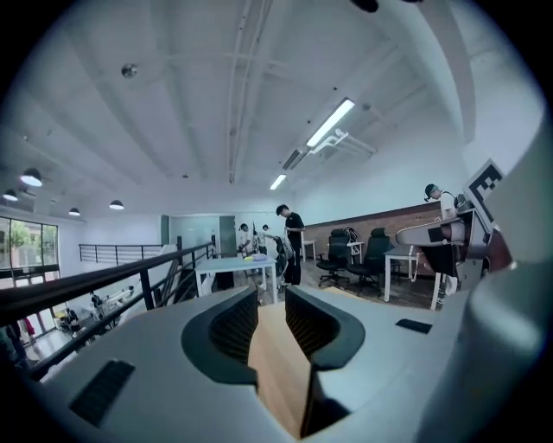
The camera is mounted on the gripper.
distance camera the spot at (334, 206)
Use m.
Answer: 3.653 m.
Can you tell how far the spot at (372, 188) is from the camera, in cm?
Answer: 245.9 cm.
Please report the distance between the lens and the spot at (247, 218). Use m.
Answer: 5.243 m.
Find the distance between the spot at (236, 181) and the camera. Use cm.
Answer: 490.3 cm.
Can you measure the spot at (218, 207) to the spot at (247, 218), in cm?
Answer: 125.0 cm.
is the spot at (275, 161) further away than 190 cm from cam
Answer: Yes.
